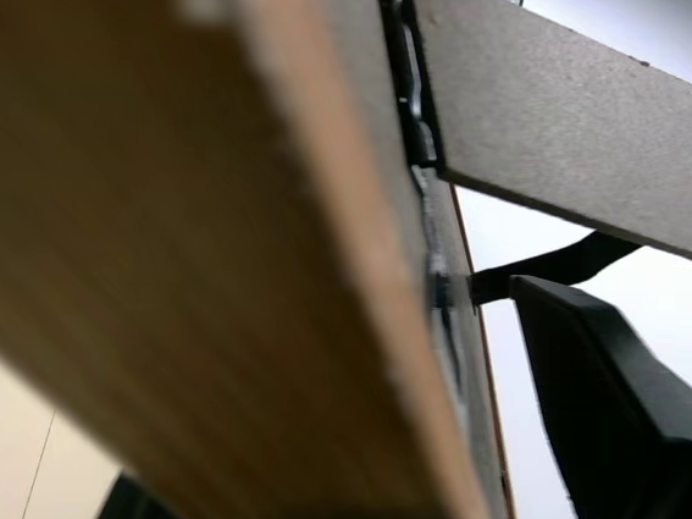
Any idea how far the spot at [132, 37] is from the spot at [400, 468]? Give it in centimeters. 5.4 centimeters.
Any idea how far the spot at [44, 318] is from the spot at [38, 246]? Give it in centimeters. 0.8 centimeters.
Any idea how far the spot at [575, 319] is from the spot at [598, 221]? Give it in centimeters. 1.5 centimeters.
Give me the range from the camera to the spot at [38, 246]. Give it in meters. 0.046 meters.
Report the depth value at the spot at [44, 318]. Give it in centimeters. 4.8 centimeters.
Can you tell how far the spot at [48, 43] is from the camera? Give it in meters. 0.040 meters.
